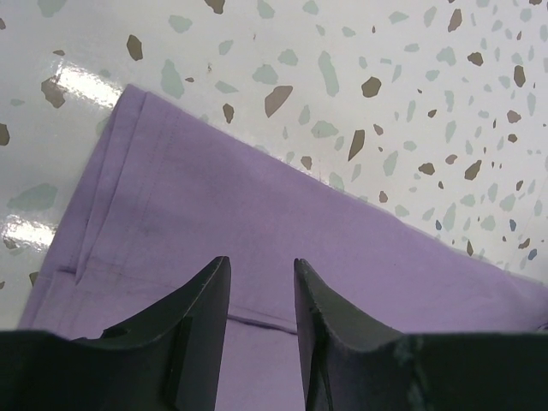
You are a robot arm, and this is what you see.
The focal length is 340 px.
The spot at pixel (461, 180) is 0.0 centimetres above the tabletop.
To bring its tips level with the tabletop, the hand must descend 9.1 centimetres.
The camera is 22.5 centimetres above the tabletop.
